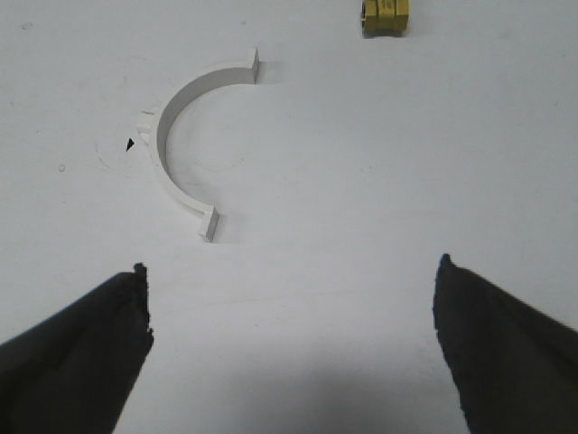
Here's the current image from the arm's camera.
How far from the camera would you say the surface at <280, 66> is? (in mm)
The depth of the surface at <280, 66> is 358 mm.

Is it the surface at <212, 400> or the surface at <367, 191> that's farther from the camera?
Measured from the camera, the farther of the surface at <212, 400> and the surface at <367, 191> is the surface at <367, 191>.

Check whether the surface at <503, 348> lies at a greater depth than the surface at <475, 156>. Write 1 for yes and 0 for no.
0

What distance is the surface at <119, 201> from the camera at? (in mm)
The camera sees the surface at <119, 201> at a depth of 320 mm.

